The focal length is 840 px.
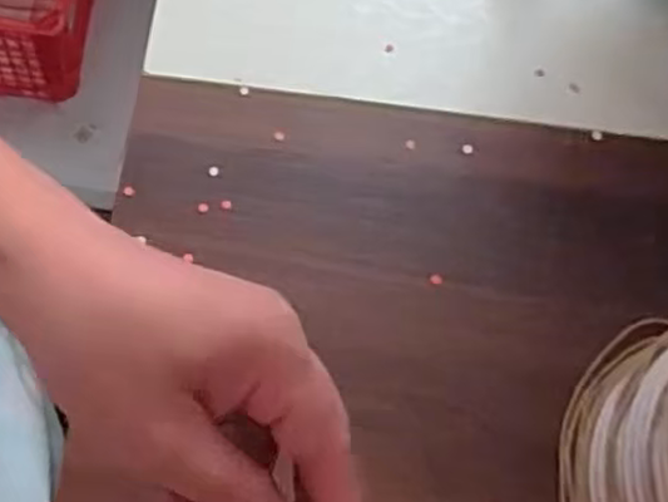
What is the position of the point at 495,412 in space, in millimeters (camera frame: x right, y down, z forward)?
(76, 77, 432)

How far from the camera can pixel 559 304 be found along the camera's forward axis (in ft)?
1.52

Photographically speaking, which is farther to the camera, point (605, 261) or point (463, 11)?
point (463, 11)

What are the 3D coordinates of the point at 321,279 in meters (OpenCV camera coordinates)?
(-0.007, 0.014, 0.445)

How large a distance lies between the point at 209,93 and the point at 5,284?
0.848 ft

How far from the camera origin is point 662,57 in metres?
0.52

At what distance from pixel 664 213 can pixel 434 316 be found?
0.477 feet

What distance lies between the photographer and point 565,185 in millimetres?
490

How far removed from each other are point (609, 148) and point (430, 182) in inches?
4.27

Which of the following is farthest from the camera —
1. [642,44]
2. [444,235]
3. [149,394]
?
[642,44]

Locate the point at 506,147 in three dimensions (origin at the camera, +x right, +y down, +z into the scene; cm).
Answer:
(9.6, -5.9, 49.2)

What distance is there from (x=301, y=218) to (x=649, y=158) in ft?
0.67

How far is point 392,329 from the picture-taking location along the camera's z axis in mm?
440

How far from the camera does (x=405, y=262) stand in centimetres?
45.4

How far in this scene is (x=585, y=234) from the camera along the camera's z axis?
1.577 feet

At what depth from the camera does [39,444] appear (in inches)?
16.58

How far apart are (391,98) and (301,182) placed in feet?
0.26

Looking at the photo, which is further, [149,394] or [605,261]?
[605,261]

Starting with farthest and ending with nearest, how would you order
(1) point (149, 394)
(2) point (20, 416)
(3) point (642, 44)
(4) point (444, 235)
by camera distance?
1. (3) point (642, 44)
2. (4) point (444, 235)
3. (2) point (20, 416)
4. (1) point (149, 394)

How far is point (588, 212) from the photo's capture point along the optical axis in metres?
0.48

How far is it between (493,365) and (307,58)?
0.20m

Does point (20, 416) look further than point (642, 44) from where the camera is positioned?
No

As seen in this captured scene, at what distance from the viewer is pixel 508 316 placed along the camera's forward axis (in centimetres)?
45.5
